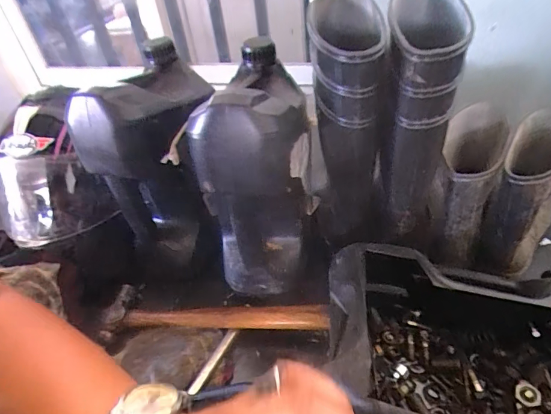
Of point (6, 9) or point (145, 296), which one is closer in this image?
point (145, 296)

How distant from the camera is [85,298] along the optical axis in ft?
2.09

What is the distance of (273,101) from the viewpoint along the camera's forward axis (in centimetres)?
40.8

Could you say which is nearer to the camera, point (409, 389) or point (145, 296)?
point (409, 389)

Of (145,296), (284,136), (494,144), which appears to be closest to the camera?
(284,136)

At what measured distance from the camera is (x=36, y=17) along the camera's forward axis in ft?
3.77

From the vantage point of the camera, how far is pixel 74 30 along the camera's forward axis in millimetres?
1109

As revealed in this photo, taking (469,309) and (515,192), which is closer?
(515,192)

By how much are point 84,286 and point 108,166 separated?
26.5 centimetres

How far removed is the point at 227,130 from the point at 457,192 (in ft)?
0.92

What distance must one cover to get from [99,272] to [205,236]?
18.9 cm

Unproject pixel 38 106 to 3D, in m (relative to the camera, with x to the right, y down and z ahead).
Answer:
(-0.358, -0.151, 0.577)

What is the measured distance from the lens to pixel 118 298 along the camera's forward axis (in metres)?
0.60

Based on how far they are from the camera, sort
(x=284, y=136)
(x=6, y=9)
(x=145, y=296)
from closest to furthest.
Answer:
(x=284, y=136)
(x=145, y=296)
(x=6, y=9)

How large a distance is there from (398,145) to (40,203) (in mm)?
617

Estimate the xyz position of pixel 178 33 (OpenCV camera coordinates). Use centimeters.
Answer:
(-29.1, -52.4, 115.4)

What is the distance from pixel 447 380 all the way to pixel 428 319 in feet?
0.25

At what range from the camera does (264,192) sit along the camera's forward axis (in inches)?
16.60

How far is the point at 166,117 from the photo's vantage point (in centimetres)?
46.4

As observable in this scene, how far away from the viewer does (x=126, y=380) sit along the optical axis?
0.28m

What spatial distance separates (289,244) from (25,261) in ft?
1.23

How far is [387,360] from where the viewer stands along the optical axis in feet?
1.60

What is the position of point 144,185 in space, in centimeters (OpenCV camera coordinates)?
(-17.8, -2.9, 52.1)
